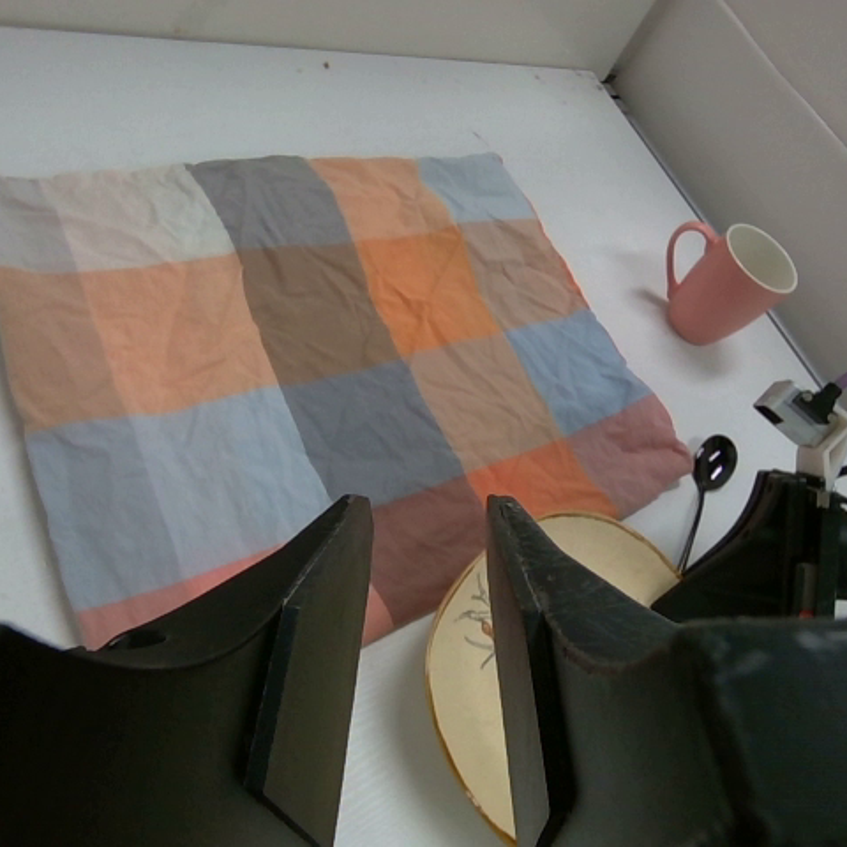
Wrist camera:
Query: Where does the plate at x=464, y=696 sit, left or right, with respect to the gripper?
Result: right
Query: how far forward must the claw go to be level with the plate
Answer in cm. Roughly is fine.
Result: approximately 4 centimeters
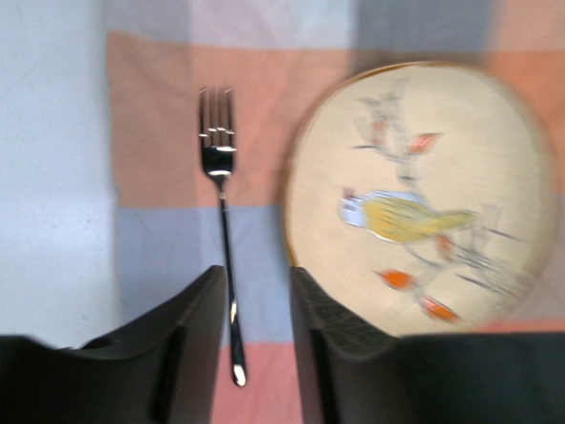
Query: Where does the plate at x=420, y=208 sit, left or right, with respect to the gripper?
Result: right
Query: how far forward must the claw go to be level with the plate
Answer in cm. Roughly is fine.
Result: approximately 10 centimeters
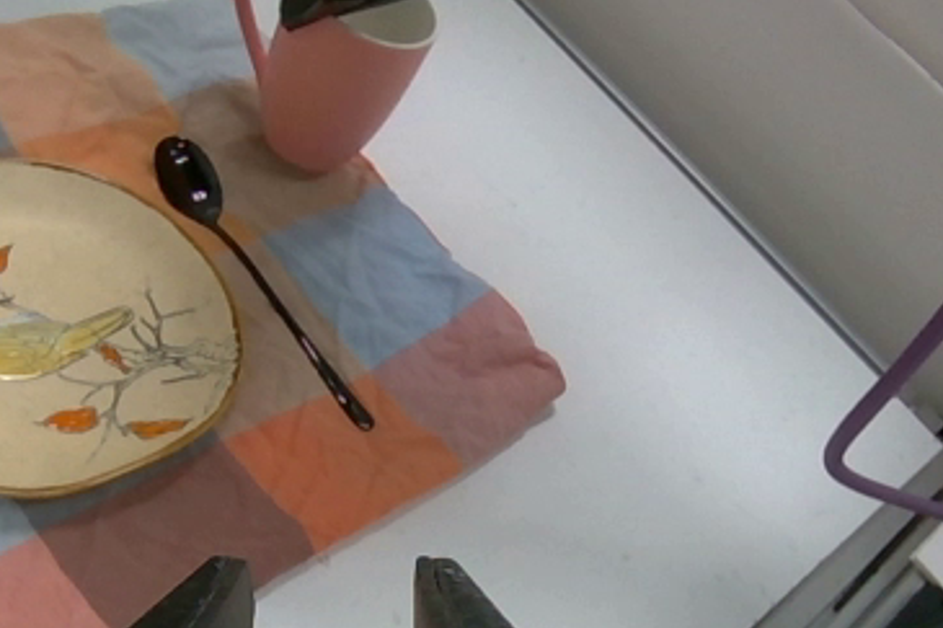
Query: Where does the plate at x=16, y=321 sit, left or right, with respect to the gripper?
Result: left
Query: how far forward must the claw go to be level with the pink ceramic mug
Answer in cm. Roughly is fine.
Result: approximately 42 centimeters
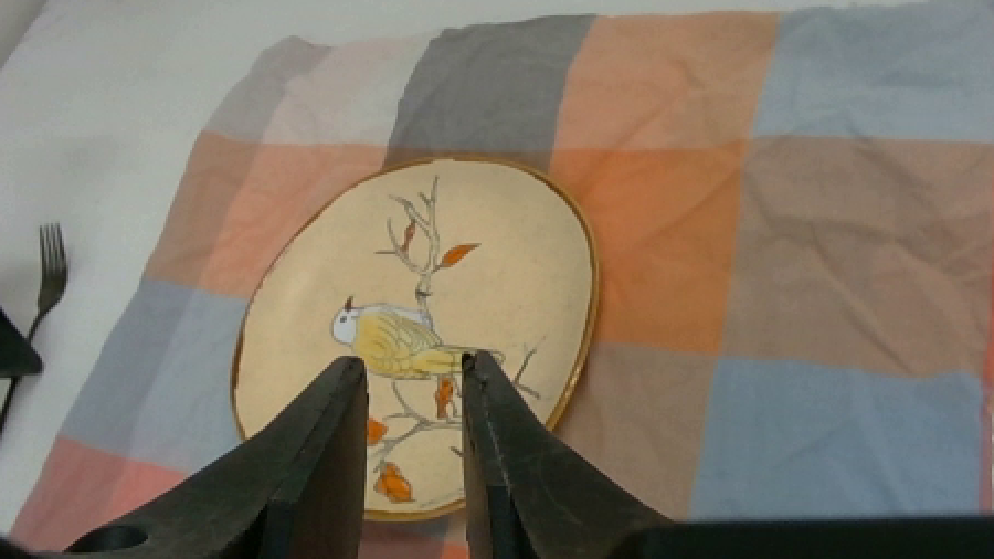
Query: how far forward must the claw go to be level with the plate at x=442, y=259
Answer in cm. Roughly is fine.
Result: approximately 21 centimeters
